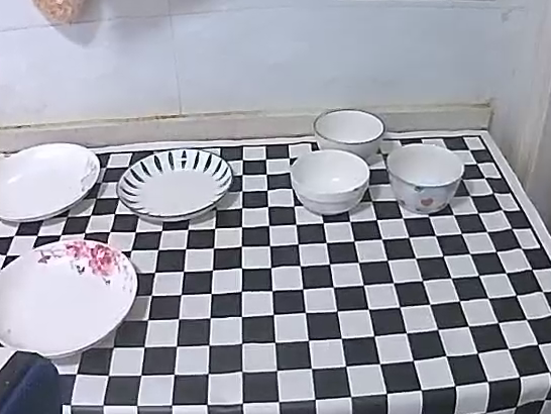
Width-wise, the striped plate seen at x=176, y=184 comes in at one hundred seventy-nine millimetres.
Of the plain white plate seen at x=39, y=181 and the flowered plate seen at x=60, y=297, the more distant from the viewpoint is the plain white plate.
The distance from the camera to the striped plate seen at x=176, y=184 comes out to nine hundred thirty-seven millimetres.
